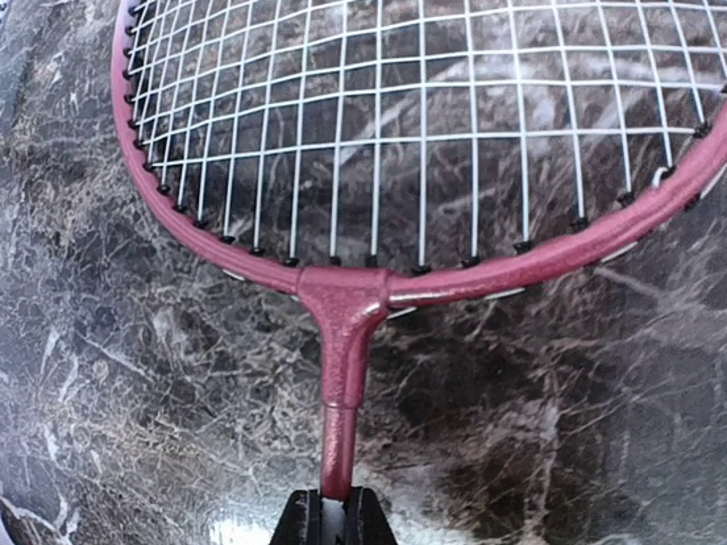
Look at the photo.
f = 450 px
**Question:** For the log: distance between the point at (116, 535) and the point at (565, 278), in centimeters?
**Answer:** 17.5 centimeters

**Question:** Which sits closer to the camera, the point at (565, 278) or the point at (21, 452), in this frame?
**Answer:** the point at (565, 278)

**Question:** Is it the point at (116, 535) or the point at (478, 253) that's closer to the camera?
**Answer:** the point at (478, 253)

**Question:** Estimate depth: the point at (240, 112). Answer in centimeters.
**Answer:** 12.0 centimeters

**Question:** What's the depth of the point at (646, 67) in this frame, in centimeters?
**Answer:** 8.9 centimeters

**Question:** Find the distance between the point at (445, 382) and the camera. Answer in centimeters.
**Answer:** 10.3 centimeters

